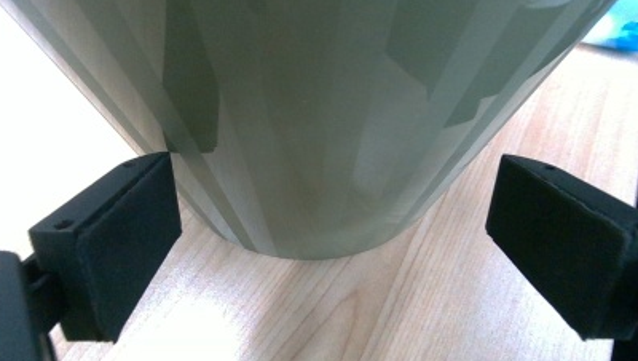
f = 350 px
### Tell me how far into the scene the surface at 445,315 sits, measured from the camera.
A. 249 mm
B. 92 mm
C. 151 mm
C

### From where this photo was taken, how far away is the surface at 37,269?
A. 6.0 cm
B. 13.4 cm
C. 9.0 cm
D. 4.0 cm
A

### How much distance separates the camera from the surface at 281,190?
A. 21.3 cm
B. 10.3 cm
B

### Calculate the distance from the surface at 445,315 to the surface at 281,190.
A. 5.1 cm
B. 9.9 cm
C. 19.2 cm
B

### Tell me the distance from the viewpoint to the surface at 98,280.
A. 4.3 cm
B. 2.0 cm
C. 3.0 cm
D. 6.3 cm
D

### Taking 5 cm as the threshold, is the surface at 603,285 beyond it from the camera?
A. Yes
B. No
A

